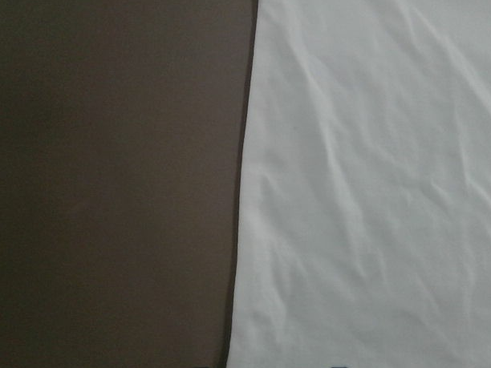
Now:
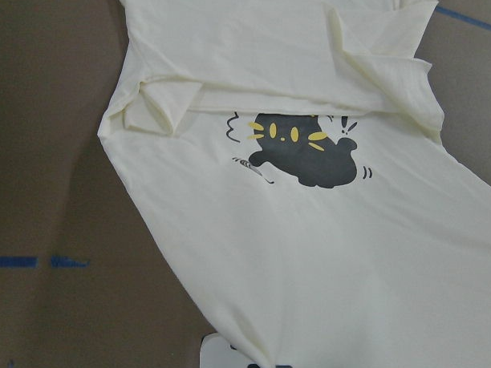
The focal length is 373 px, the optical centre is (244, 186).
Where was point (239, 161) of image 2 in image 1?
out of view
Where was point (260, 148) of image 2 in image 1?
out of view
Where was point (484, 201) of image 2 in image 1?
out of view
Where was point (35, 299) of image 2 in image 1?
out of view
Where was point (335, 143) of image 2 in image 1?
out of view
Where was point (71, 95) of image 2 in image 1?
[195, 43]
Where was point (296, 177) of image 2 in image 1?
out of view
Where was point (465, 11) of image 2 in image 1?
out of view
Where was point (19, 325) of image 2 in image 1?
out of view
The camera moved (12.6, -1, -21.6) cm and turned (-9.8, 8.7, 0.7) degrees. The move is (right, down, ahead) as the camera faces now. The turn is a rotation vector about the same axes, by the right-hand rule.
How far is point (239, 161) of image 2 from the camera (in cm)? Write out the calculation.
Match in image 1: out of view, so can't triangulate
Depth by eye ≈ 40.1 cm
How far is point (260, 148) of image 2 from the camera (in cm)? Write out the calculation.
Match in image 1: out of view, so can't triangulate
Depth by eye ≈ 42.5 cm
